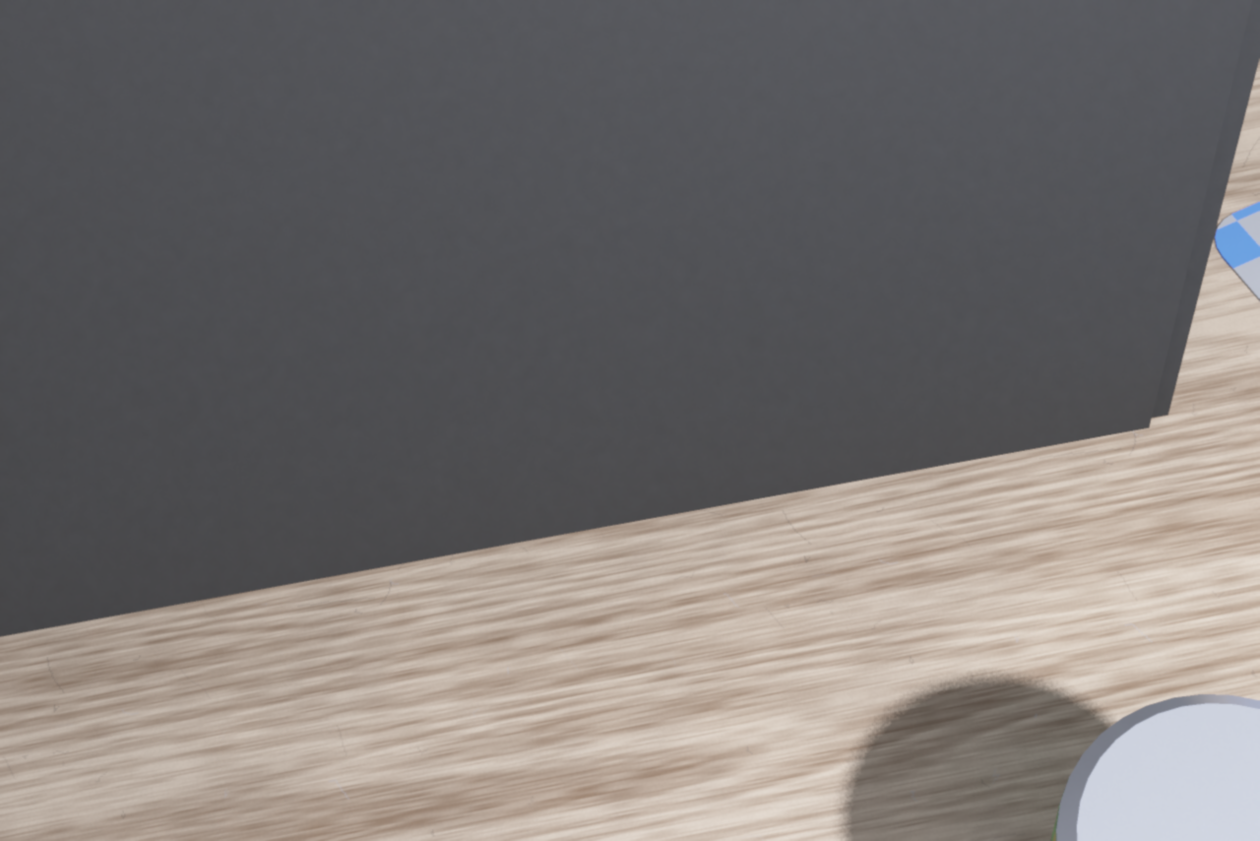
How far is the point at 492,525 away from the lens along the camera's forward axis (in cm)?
52.7

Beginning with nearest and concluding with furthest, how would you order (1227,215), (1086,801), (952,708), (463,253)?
(1086,801) < (463,253) < (952,708) < (1227,215)

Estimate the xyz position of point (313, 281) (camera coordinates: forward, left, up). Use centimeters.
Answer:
(41.6, 8.1, 3.6)

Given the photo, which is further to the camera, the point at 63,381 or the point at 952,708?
the point at 952,708

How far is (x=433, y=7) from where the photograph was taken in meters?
0.348

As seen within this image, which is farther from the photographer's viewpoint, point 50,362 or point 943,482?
point 943,482

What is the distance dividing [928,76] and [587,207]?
89 millimetres

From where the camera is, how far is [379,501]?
0.507 metres

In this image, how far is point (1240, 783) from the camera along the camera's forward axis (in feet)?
1.157

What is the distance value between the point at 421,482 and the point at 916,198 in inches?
7.01

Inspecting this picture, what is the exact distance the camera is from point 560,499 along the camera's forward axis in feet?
1.705

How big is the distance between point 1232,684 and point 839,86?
22.5cm

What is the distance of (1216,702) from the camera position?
0.364m

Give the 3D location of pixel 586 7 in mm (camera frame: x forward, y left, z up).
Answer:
(353, 10, 90)

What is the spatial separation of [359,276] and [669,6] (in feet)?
0.371

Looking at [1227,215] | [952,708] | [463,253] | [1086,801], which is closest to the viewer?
[1086,801]

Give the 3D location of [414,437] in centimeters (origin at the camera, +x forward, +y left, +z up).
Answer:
(48.0, 6.4, -0.5)

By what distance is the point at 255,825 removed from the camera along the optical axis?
49.7 cm

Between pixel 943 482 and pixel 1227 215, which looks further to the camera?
pixel 1227 215

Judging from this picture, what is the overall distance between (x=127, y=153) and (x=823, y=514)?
25.5 centimetres

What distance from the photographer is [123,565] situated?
0.519 m

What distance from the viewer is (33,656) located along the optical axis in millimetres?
540

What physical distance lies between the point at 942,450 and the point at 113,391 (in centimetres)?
25.7
